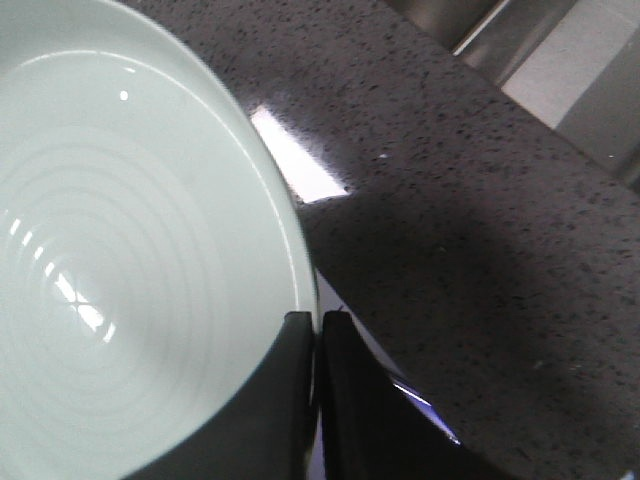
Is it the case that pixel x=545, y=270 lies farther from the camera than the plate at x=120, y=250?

Yep.

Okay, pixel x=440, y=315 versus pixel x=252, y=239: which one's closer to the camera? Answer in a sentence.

It looks like pixel x=252, y=239 is nearer.

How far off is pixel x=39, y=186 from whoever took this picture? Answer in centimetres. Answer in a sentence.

I'd estimate 15.4 cm.

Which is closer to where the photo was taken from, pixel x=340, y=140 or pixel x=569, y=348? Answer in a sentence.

Pixel x=569, y=348 is the nearer one.

